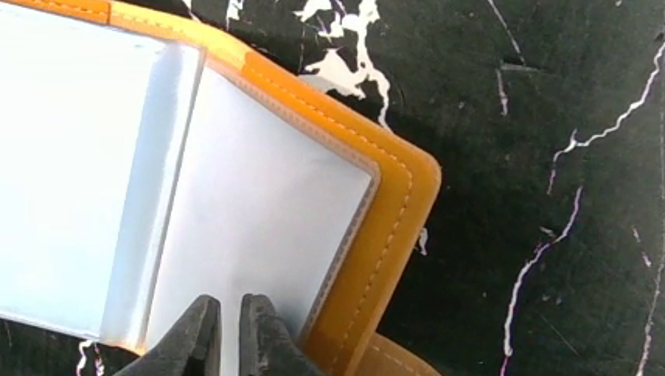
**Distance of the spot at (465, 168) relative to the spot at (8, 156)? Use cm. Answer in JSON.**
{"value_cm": 11.6}

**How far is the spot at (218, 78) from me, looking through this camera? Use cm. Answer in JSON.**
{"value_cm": 16.6}

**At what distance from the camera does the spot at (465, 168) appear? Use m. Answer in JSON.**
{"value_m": 0.156}

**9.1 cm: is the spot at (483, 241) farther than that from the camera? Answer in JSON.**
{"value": true}

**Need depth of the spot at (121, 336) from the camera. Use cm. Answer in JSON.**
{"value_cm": 19.7}

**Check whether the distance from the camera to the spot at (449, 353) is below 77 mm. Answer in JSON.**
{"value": false}

